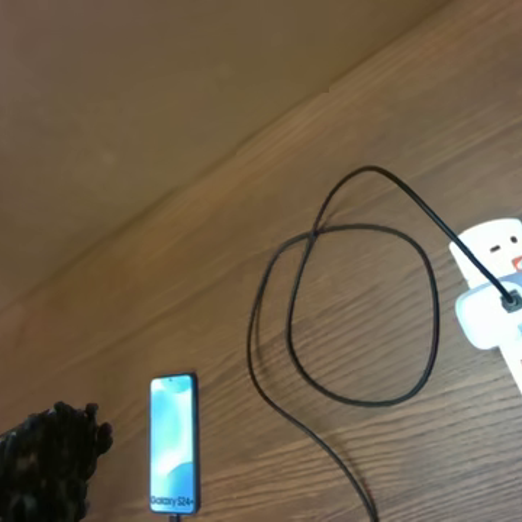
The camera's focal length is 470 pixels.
(1) Which side of the fingers is the plug near (502, 308) on, and how far over? Reply in plain English.
Solution: Best guess: 138 mm to the right.
(2) What distance along the pointing axis separates the jaws from the plug near (502, 308)? Reply in plain English.
Solution: About 250 mm.
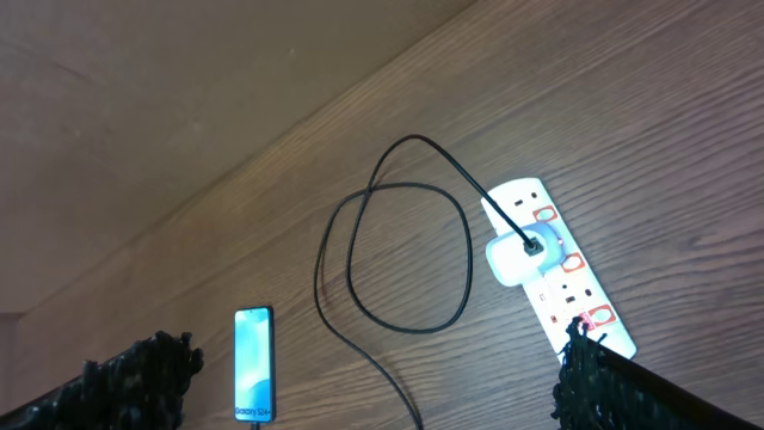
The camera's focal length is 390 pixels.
(3) Which side of the fingers is the socket near (583, 296) on, and how far over? Reply in plain English.
Solution: Best guess: 193 mm to the right.
(4) What distance along the pointing axis separates the jaws from the socket near (583, 296)? Reply in plain English.
Solution: About 230 mm.
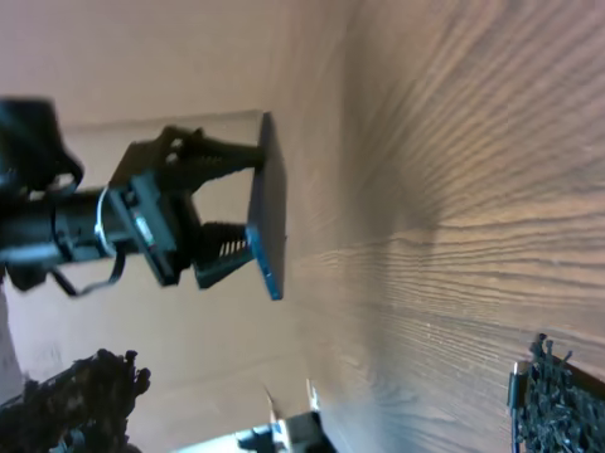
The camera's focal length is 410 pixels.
(5) Which side of the fingers is the phone near (265, 206) on, and how far over? Reply in plain English.
Solution: Best guess: 48 mm to the left.
(6) What distance along the pointing axis separates the jaws from the phone near (265, 206)? Reply in plain English.
Solution: About 186 mm.
